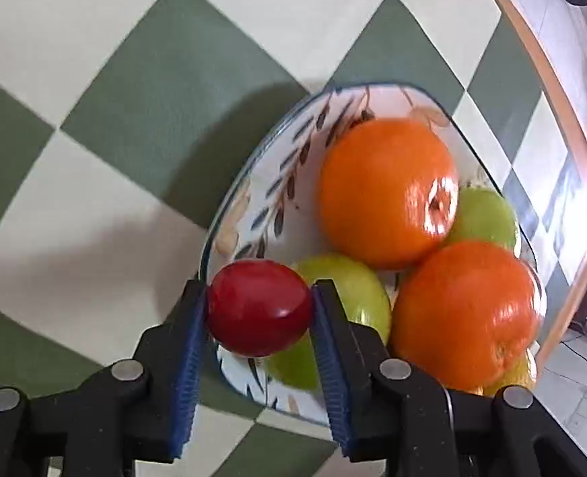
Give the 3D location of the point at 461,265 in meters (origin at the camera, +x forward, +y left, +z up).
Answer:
(0.140, -0.061, -0.011)

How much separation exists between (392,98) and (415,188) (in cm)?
4.8

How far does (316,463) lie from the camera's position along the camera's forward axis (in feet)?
0.832

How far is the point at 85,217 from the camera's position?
143mm

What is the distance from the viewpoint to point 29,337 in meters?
0.143

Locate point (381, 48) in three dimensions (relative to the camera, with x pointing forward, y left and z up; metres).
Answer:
(0.186, -0.045, 0.093)

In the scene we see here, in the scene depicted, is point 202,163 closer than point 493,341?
No

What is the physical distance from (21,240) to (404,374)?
138mm

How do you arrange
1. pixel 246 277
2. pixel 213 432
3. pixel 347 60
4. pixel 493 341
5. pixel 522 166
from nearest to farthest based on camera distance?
1. pixel 246 277
2. pixel 493 341
3. pixel 347 60
4. pixel 213 432
5. pixel 522 166

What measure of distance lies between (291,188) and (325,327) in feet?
0.269

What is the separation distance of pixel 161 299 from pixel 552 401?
216.9cm

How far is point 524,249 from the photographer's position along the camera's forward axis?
25.7cm

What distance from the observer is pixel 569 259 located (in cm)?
37.7

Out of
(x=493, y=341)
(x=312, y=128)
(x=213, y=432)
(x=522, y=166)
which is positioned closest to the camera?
(x=493, y=341)

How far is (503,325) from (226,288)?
0.098 metres

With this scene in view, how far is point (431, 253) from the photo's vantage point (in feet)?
0.509

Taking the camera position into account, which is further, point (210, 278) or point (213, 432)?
point (213, 432)

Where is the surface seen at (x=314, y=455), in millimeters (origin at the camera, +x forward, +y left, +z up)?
(249, -17, -145)

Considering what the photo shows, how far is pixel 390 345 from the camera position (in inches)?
6.06

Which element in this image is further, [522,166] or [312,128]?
[522,166]

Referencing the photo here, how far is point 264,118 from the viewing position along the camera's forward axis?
16.7 centimetres

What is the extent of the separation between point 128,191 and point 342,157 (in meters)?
0.082

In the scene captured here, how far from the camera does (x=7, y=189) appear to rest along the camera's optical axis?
0.124 metres
